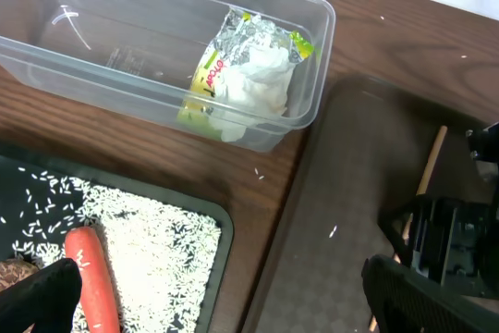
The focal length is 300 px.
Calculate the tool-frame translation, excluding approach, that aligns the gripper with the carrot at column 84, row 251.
Left 118 mm and down 105 mm
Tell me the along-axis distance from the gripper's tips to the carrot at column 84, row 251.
Around 127 mm
